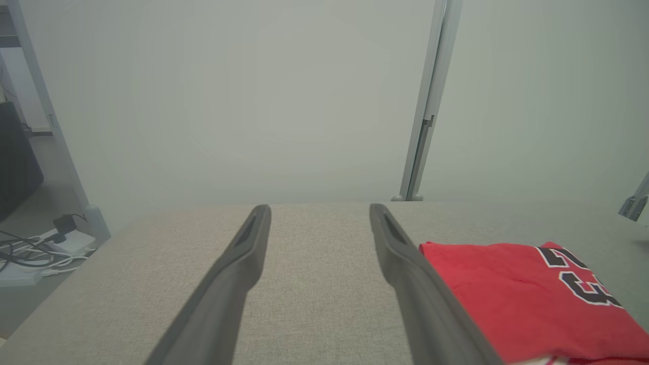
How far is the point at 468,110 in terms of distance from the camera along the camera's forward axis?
76.8 cm

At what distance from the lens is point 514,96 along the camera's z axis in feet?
2.495

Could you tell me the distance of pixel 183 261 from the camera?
0.343 m

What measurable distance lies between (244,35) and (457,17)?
57.3cm

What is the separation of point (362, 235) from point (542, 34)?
0.833 m

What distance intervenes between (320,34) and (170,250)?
0.608 m

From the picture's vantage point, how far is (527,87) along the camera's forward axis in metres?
0.752

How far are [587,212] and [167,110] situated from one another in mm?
1073

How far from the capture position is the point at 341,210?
49.0 centimetres

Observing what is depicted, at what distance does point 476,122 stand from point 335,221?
2.089 feet

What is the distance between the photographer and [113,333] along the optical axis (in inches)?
9.60

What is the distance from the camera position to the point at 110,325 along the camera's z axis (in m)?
0.253

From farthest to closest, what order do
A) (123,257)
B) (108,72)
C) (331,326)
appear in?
(108,72) → (123,257) → (331,326)

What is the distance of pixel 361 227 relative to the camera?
43.0 cm

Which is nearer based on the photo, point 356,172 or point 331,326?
point 331,326

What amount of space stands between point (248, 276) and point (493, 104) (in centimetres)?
93.2

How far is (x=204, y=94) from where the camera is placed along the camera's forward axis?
65.9cm

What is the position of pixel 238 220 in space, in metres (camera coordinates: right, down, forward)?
(-0.156, 0.050, 0.448)

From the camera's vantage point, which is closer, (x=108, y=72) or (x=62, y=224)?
(x=108, y=72)

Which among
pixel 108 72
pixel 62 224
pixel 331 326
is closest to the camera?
pixel 331 326

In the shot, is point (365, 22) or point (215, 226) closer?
point (215, 226)

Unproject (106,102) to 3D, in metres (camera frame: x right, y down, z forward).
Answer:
(-0.577, -0.237, 0.631)

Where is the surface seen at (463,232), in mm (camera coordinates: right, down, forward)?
(236, 69, 421)
